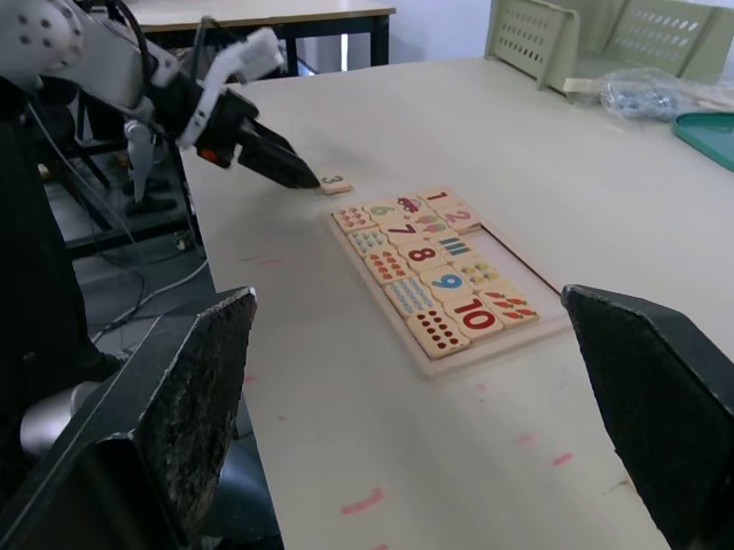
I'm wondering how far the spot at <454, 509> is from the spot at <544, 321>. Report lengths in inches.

The distance is about 5.5 inches.

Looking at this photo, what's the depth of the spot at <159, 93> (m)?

Roughly 0.353 meters from the viewpoint.

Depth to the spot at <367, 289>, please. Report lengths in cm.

31.7 centimeters, roughly.

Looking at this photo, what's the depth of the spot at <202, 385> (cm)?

Estimated at 7.3 centimeters.

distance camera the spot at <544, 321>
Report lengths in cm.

Depth: 28.7 centimeters.

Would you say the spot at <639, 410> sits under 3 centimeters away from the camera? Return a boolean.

false

